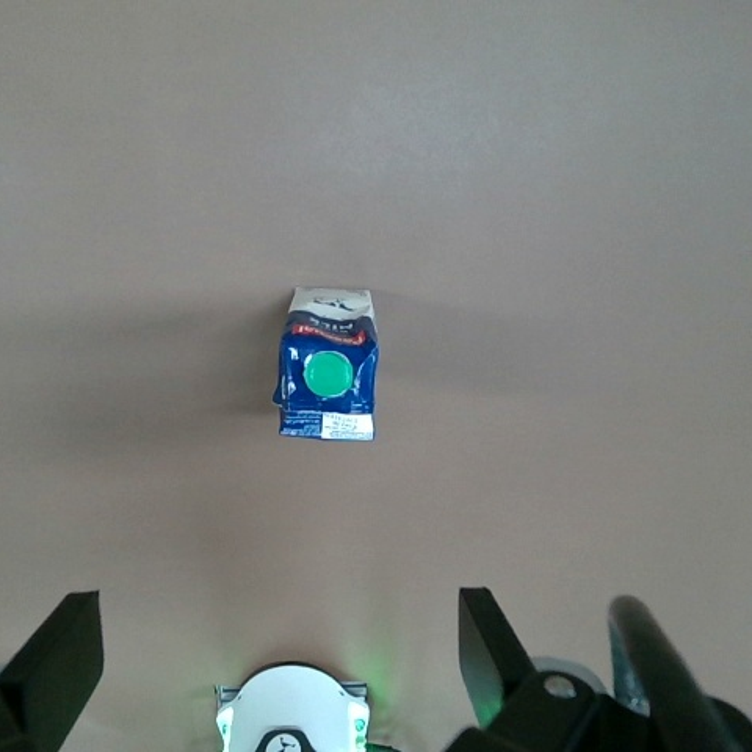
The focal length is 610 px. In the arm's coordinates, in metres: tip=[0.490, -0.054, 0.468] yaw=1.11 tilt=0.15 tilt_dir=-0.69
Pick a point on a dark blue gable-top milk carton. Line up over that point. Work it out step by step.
Dark blue gable-top milk carton: at (328, 353)
Going straight down, the gripper lands at: (313, 362)
Gap right in the picture ≈ 0.010 m
Gap up in the picture ≈ 0.006 m
Picture right, in the arm's axes = (cos(yaw), sin(yaw)) = (cos(1.11), sin(1.11)) = (0.445, 0.896)
Picture up, in the arm's axes = (-sin(yaw), cos(yaw)) = (-0.896, 0.445)
Move = gap right * picture right + gap up * picture up = 0.010 * (0.445, 0.896) + 0.006 * (-0.896, 0.445) = (-0.001, 0.012) m
New position = tip + move = (0.490, -0.054) + (-0.001, 0.012) = (0.489, -0.042) m
Distance to move = sqrt((-0.001)^2 + 0.012^2) = 0.012 m
Already lined up (within 0.02 m)? 0.012 < 0.02, so yes
